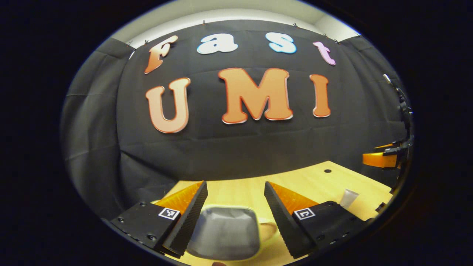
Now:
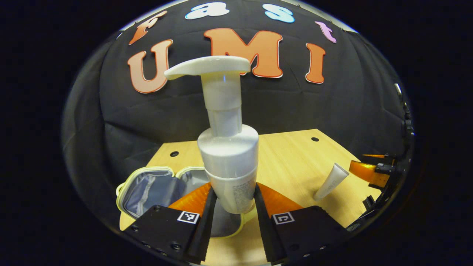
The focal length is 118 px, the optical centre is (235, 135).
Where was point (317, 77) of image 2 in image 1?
[323, 110]
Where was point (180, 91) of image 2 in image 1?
[198, 134]
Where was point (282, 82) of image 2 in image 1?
[293, 122]
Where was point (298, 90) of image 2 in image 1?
[308, 127]
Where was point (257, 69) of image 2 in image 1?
[270, 112]
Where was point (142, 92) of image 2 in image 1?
[161, 131]
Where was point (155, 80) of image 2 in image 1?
[175, 121]
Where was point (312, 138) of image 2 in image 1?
[324, 170]
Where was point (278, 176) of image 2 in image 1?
hidden
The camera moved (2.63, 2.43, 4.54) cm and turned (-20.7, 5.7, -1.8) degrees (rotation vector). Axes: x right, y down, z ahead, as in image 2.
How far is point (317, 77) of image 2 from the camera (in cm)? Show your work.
In image 1: (323, 110)
Lens distortion: too large to triangulate
Depth ≈ 47.9 cm
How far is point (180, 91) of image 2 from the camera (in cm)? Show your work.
In image 1: (198, 134)
Lens distortion: too large to triangulate
Depth ≈ 50.7 cm
